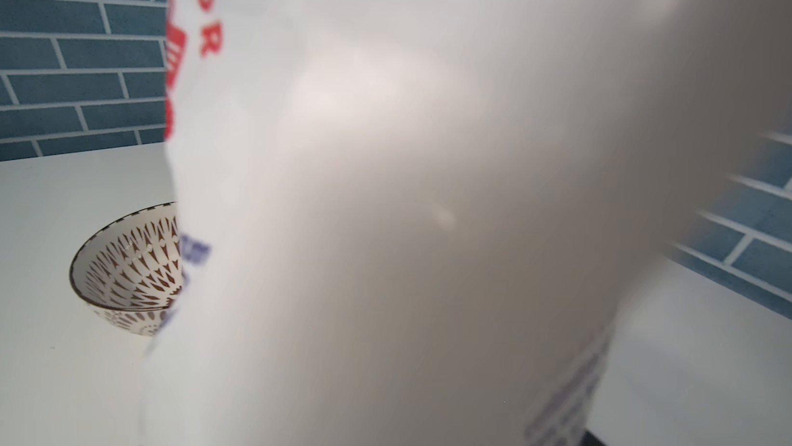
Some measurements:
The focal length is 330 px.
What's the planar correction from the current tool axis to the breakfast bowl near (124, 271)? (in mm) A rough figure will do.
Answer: 172 left / 46 down
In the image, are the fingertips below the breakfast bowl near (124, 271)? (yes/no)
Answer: yes
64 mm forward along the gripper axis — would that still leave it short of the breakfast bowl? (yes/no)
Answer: yes
